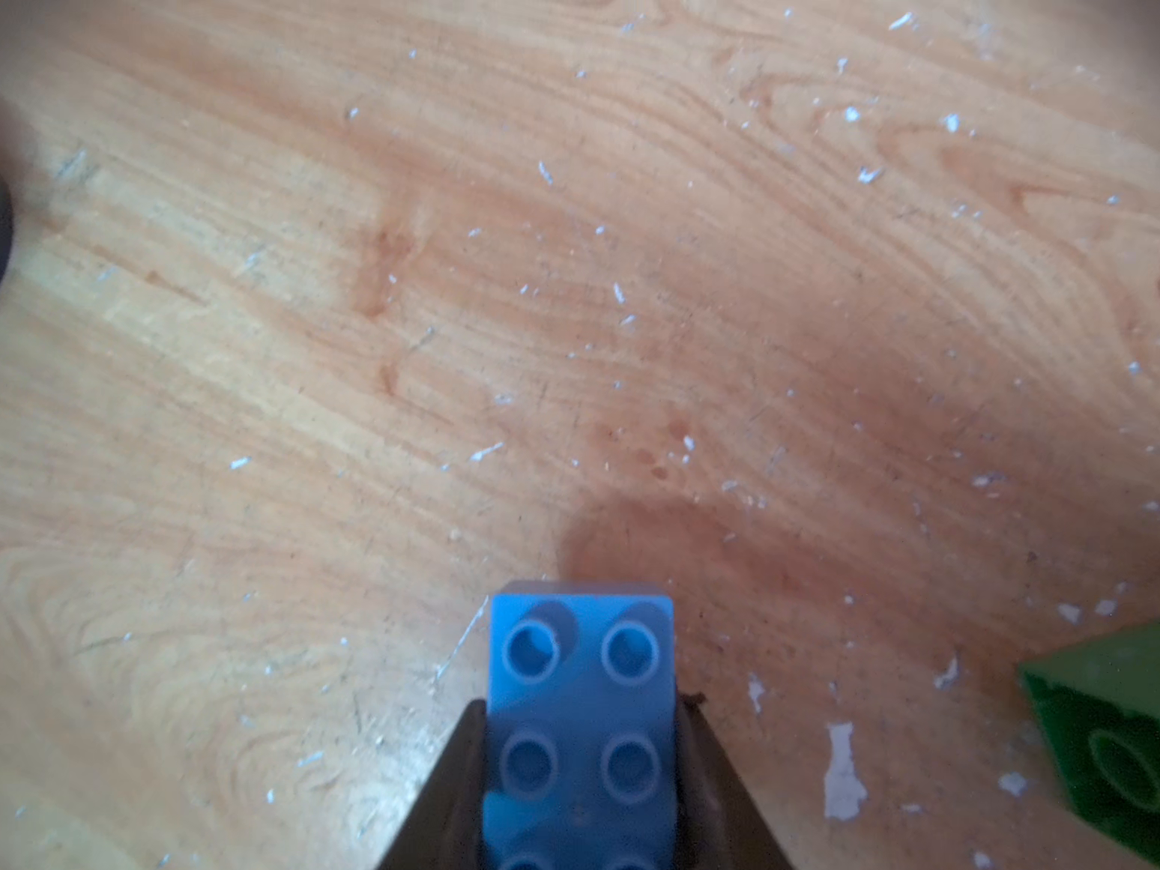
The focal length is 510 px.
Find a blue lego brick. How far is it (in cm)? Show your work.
Position in the image: (578, 807)
Edges: (486, 740), (674, 740)
Size in pixels = 674 - 486 = 188 px
Real size ≈ 3.0 cm
Depth = focal length * real size / size in pixels = 510 * 3.0 / 188 = 8.1 cm
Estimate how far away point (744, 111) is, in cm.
13.5
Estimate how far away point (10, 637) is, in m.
0.124
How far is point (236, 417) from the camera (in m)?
0.129
